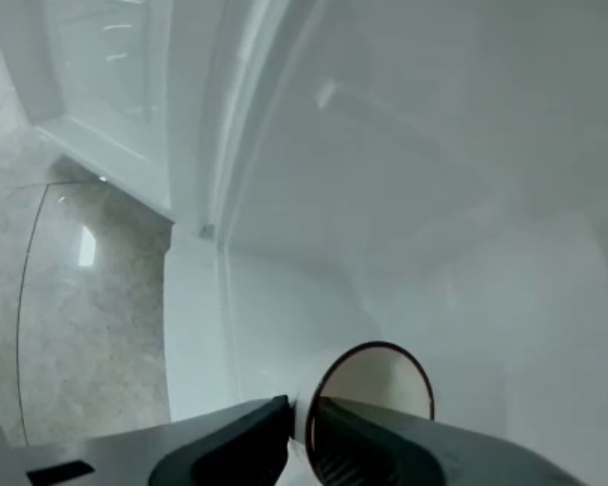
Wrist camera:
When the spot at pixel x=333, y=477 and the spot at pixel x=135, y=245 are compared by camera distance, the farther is the spot at pixel x=135, y=245.
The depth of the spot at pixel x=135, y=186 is 16.9 centimetres.
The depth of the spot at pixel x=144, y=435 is 5.0 centimetres.
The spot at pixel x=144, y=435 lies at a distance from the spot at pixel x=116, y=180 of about 20.5 centimetres.
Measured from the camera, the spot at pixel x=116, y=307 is 17.8 centimetres away.
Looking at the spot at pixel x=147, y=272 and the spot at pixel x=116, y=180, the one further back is the spot at pixel x=147, y=272.
